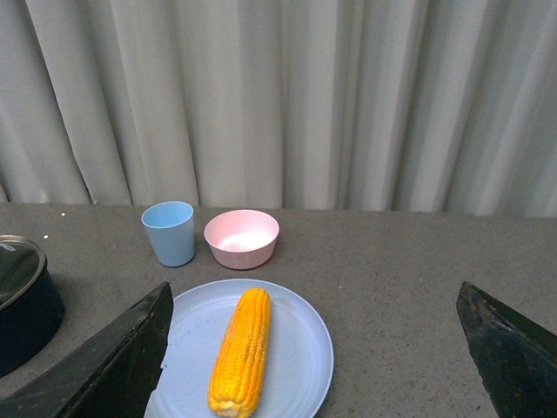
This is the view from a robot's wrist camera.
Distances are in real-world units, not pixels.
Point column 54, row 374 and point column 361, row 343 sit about 15.9 inches from each other.
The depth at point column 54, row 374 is 2.5 inches.
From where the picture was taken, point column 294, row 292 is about 19.7 inches away.
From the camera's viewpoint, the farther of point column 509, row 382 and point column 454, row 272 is point column 454, row 272.
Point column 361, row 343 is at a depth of 16.6 inches.
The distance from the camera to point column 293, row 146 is 26.4 inches.
